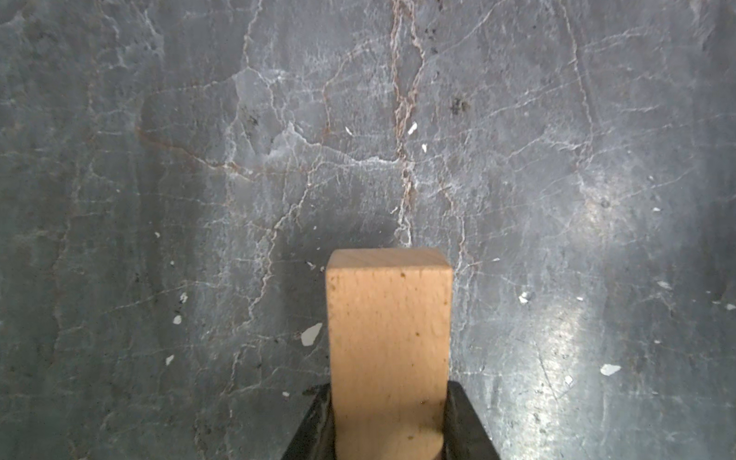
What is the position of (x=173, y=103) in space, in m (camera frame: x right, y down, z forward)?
(-0.063, -0.039, 0.106)

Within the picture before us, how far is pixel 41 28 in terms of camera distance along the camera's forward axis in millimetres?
109

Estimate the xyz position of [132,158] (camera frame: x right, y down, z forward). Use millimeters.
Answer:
(-76, -22, 108)

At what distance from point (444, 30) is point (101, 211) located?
0.126 metres

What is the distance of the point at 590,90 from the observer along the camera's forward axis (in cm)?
9.7

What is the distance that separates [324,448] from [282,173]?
75 mm

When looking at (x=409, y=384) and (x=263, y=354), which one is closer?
(x=409, y=384)

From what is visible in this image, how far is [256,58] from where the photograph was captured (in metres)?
0.104

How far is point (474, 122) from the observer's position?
10.0 centimetres

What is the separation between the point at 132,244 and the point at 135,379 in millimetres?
42

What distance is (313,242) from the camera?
0.104 m

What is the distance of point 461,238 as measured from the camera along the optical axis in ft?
0.329

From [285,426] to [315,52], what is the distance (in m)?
0.115

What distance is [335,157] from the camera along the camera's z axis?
4.05 inches

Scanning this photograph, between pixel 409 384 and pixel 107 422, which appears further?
pixel 107 422

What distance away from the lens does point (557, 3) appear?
9.7cm

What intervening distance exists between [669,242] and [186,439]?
0.172 metres

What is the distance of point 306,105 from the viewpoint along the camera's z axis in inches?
4.07

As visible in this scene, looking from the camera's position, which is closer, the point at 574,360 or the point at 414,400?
the point at 414,400

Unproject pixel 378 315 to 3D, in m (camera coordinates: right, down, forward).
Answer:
(0.003, 0.019, 0.074)

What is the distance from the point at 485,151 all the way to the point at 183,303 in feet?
0.361
